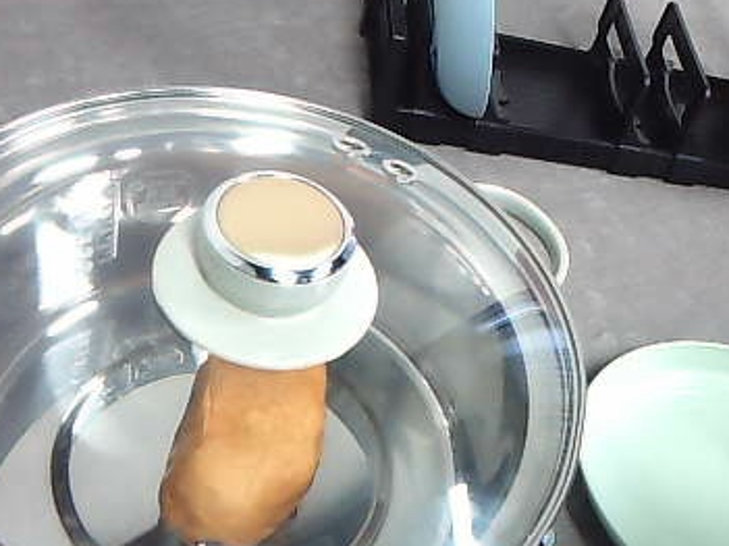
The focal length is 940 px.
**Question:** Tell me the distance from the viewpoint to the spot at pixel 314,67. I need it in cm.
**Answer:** Maybe 67.6 cm.

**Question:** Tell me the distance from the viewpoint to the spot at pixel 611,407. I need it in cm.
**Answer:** Maybe 52.9 cm.

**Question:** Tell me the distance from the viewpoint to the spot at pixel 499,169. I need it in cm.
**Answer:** Maybe 65.4 cm.

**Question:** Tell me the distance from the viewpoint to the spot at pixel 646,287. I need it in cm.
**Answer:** Maybe 60.7 cm.

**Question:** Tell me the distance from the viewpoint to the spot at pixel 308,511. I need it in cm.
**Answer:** Maybe 42.1 cm.

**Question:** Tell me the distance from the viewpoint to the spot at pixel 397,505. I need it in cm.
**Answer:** Maybe 42.4 cm.

